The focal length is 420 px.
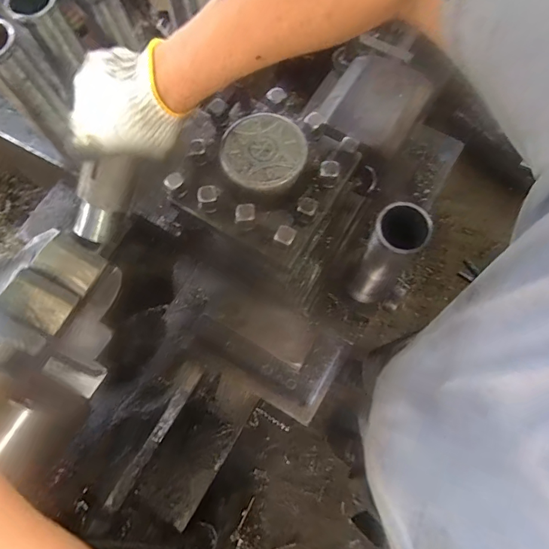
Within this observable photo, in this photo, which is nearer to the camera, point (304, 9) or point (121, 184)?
point (304, 9)

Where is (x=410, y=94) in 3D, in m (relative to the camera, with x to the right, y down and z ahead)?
(0.179, -0.236, 0.549)

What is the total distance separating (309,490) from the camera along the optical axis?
129.9cm

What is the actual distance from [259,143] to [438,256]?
1.270 meters

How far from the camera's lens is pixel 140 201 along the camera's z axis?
22.64 inches

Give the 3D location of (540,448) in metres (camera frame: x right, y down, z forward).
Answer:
(0.136, 0.089, 0.214)

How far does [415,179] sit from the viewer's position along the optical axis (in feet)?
2.070

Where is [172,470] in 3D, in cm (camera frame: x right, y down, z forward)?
(-14.8, 28.4, 60.5)

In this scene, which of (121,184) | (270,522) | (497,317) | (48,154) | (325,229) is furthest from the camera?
(270,522)

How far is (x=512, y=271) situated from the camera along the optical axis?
10.66 inches

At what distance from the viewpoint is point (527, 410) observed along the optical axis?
0.230 m

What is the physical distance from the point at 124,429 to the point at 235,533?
0.909 metres

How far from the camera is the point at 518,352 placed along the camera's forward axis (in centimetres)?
24.7

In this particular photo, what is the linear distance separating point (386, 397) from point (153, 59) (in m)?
0.376

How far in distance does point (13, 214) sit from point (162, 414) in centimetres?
99.4

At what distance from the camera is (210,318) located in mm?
580

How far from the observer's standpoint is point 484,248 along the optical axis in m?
1.505

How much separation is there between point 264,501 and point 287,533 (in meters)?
0.111

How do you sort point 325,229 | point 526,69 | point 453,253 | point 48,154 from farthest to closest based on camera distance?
point 453,253 → point 48,154 → point 325,229 → point 526,69

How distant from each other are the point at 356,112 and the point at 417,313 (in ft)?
3.441

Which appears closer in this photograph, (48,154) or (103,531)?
(103,531)

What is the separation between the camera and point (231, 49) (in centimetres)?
32.2

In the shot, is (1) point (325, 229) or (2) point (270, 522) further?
(2) point (270, 522)
